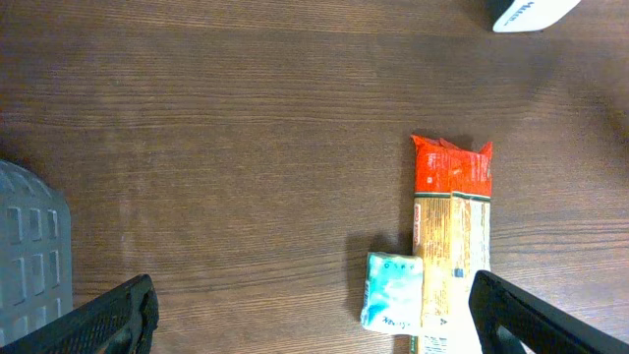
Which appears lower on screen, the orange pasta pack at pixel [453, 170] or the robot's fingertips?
The robot's fingertips.

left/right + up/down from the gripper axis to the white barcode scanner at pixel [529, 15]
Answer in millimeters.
Right: 252 mm, then up: 81 mm.

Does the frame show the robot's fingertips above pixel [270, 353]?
Yes.

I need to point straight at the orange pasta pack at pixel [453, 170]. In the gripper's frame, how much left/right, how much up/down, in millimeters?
Right: 144 mm, then down: 68 mm.

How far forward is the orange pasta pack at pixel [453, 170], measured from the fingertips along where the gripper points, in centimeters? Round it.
Around 23 cm.

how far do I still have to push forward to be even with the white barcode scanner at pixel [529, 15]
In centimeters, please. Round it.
Around 35 cm.

